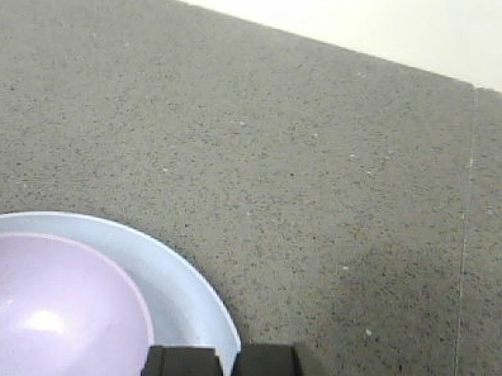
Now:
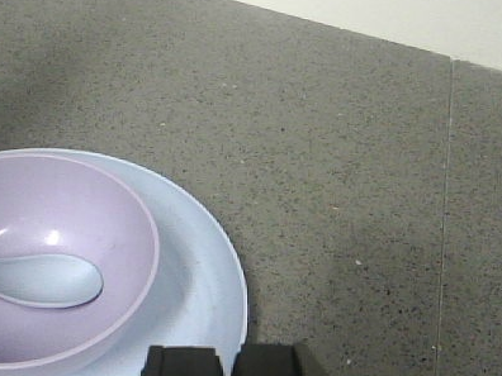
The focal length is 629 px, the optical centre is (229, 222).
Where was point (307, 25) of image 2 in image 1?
[321, 49]
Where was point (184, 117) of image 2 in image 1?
[188, 160]
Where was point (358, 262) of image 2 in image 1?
[368, 333]
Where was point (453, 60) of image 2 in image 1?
[476, 88]
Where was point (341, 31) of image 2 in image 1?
[357, 54]
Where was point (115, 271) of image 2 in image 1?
[109, 356]
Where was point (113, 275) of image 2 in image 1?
[107, 360]
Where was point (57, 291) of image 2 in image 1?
out of view
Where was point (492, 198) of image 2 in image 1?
out of view
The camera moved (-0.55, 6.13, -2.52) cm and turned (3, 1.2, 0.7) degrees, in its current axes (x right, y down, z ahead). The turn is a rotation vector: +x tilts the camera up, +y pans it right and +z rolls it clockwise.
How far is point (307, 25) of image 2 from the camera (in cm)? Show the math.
In image 1: (321, 49)
Lens distortion: small
Corrected for the turn = (321, 49) rotated by (-3, -1.2, -0.7) degrees = (305, 83)
Disparity in y = 83 - 25 = 58 px
Pixels from centre = 83 - 222 = -139 px
Depth = (focal length · move down - pixels from centre · move ahead) / disparity = (629 · 6.13 - (-139) · (-2.52)) / 58 = (3855.77 - 350.28) / 58 = 3505.49 / 58 = 60.4 cm
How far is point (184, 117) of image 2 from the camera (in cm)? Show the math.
In image 1: (188, 160)
Lens distortion: small
Corrected for the turn = (188, 160) rotated by (-3, -1.2, -0.7) degrees = (174, 194)
Disparity in y = 194 - 117 = 77 px
Pixels from centre = 194 - 222 = -28 px
Depth = (focal length · move down - pixels from centre · move ahead) / disparity = (629 · 6.13 - (-28) · (-2.52)) / 77 = (3855.77 - 70.56) / 77 = 3785.21 / 77 = 49.2 cm
